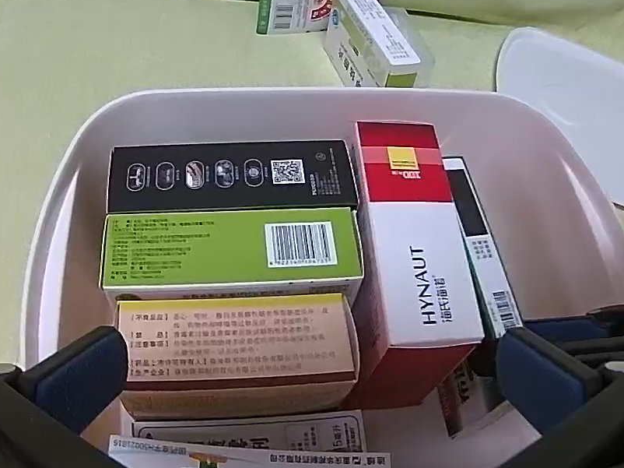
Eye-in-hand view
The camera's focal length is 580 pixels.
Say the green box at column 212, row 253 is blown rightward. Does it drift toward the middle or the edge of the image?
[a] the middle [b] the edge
a
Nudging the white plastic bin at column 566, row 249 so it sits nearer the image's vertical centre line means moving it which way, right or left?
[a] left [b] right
a
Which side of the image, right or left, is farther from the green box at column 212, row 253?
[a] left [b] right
b
